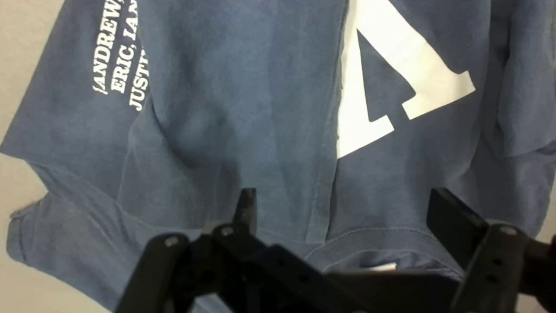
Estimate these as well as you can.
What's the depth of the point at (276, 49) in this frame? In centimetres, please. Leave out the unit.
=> 22.1
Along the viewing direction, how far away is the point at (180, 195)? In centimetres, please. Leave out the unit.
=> 24.8
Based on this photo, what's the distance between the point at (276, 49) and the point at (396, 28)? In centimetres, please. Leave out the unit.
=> 8.1
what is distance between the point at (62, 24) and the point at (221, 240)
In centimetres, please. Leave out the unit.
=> 21.9
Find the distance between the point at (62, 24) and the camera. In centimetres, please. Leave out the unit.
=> 22.9
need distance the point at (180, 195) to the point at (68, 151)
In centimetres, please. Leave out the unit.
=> 10.9
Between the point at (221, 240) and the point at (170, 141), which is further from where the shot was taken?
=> point at (170, 141)
